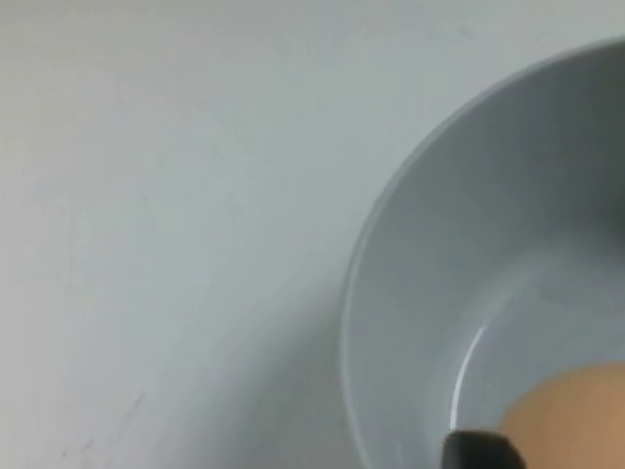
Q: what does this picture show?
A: a round grey bowl on a white surface, with a smooth orange-tan rounded thing and a small black piece at the bottom edge.
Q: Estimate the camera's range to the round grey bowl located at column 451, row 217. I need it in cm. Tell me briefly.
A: About 20 cm from the camera.
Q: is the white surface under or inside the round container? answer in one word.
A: under
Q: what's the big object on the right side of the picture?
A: it's a round grey bowl.
